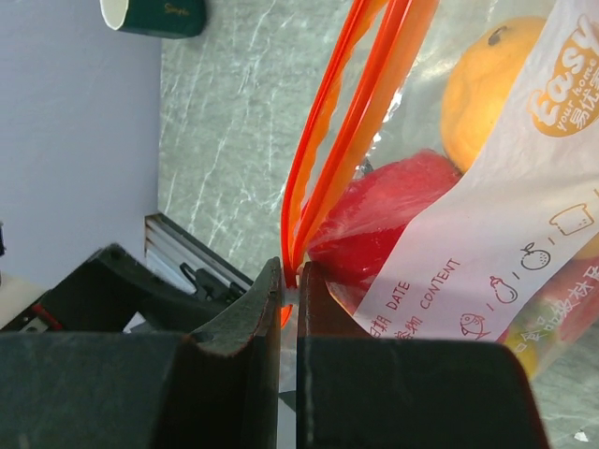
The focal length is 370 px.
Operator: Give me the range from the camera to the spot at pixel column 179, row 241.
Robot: 65.2 cm.
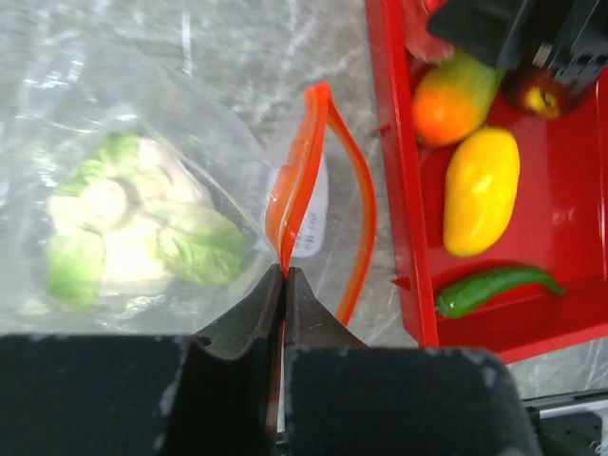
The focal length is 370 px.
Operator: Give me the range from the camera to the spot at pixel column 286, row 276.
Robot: 13.1 cm.
